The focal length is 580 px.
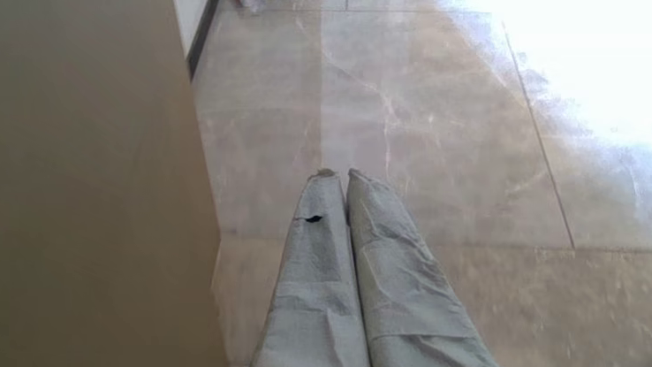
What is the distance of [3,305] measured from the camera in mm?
258

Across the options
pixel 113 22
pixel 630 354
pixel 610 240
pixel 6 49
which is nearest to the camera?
pixel 6 49

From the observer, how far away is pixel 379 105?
1272 mm

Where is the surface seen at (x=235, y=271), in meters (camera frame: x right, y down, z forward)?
(-0.151, 0.147, 0.940)

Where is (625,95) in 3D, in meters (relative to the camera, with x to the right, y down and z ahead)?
(0.646, -0.186, 1.299)

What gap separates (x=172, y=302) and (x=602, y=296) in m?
0.691

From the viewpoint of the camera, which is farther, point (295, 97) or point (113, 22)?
point (295, 97)

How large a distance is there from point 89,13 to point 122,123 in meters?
0.082

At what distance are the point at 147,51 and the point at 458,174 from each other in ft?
2.502

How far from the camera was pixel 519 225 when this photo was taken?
1.022m

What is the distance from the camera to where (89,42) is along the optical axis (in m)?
0.358

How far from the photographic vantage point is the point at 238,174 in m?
1.109

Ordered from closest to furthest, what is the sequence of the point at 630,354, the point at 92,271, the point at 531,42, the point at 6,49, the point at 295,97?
the point at 6,49, the point at 92,271, the point at 630,354, the point at 295,97, the point at 531,42

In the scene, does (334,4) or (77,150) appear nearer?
(77,150)

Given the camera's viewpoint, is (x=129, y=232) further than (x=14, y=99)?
Yes

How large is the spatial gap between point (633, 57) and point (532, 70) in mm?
249

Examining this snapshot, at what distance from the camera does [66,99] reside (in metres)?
0.326

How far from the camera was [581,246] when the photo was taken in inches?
38.95

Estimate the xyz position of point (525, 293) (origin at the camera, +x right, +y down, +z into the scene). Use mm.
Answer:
(311, 174, 918)

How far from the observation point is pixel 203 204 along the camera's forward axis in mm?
809

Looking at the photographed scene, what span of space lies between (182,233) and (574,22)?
4.311 feet

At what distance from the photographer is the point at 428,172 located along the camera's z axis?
112.0 centimetres

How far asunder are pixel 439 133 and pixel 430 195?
0.183 metres
